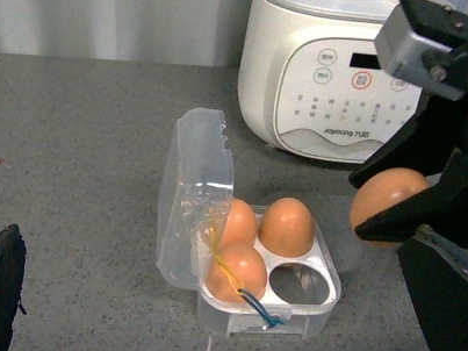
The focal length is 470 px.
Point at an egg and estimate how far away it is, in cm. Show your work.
Pixel: (388, 198)
Opposite edges: (349, 212), (416, 172)
Span in the image = √((416 - 349)² + (212 - 172)²) = 78 px
Real span ≈ 4.4 cm
Distance from the camera = focal length × real span / span in the image = 470 × 4.4 / 78 = 26.5 cm
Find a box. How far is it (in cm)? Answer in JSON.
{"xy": [317, 291], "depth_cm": 32.1}
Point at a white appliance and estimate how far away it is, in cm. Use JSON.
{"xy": [335, 80], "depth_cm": 43.8}
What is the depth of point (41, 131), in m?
0.545
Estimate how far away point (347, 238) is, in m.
0.422
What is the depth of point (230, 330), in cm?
31.9
